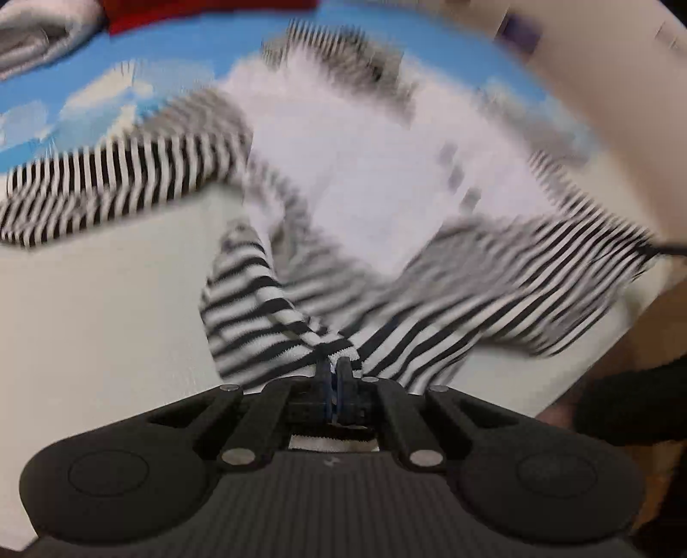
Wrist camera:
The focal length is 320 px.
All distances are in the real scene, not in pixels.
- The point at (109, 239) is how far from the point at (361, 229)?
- 241 mm
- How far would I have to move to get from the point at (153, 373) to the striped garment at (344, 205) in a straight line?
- 226 mm
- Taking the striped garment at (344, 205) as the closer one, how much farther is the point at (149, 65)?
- 97 mm
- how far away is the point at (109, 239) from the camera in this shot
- 244 mm
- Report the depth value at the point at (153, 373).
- 206 mm
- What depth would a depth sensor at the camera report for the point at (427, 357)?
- 244 mm
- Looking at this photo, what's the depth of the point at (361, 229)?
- 295 mm
